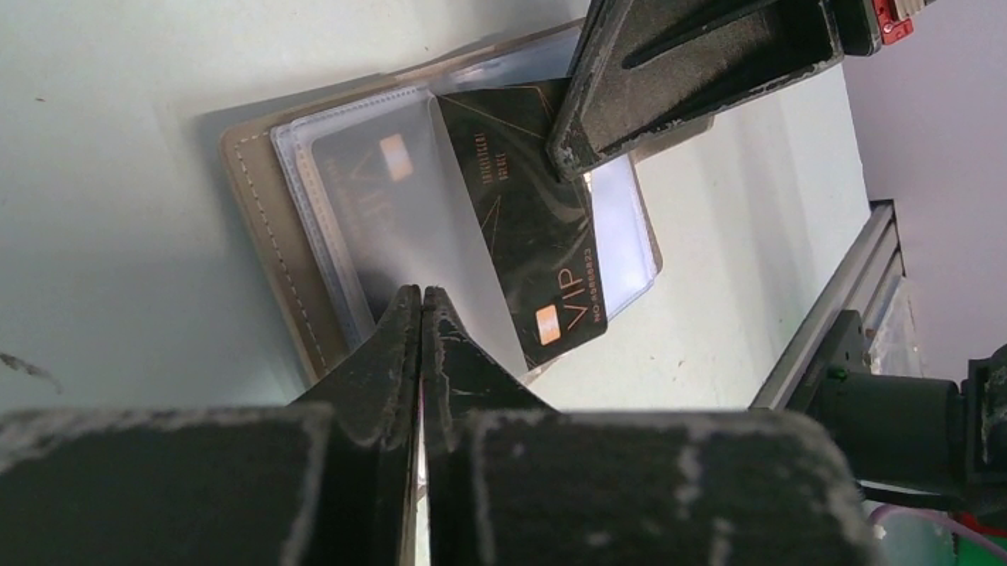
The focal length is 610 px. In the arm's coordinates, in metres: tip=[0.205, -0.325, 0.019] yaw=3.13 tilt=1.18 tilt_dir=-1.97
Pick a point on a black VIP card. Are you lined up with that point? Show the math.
Black VIP card: pixel (533, 239)
Going straight down, the gripper lands at: (382, 302)
Offset right in the image ≈ 0.046 m
Offset up in the image ≈ 0.020 m
Image right, in the arm's axes = (cos(yaw), sin(yaw)) = (cos(3.13), sin(3.13)) = (-1.000, 0.012)
Image up, in the arm's axes = (-sin(yaw), cos(yaw)) = (-0.012, -1.000)
Move = offset right × image right + offset up × image up = 0.046 × (-1.000, 0.012) + 0.020 × (-0.012, -1.000) = (-0.046, -0.019) m
New position = tip + move = (0.205, -0.325) + (-0.046, -0.019) = (0.159, -0.344) m
Length of the move = √((-0.046)² + (-0.019)²) = 0.050 m
Lined up (within 0.02 m)? 0.050 ≥ 0.02, so no
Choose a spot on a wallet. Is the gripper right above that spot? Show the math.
Wallet: pixel (257, 204)
Going straight down, the gripper lands at: (382, 302)
Offset right in the image ≈ -0.040 m
Offset up in the image ≈ 0.021 m
Image right, in the arm's axes = (cos(yaw), sin(yaw)) = (cos(3.13), sin(3.13)) = (-1.000, 0.012)
Image up, in the arm's axes = (-sin(yaw), cos(yaw)) = (-0.012, -1.000)
Move = offset right × image right + offset up × image up = -0.040 × (-1.000, 0.012) + 0.021 × (-0.012, -1.000) = (0.040, -0.021) m
New position = tip + move = (0.205, -0.325) + (0.040, -0.021) = (0.245, -0.346) m
Length of the move = √(0.040² + (-0.021)²) = 0.045 m
Lined up (within 0.02 m)? 0.045 ≥ 0.02, so no
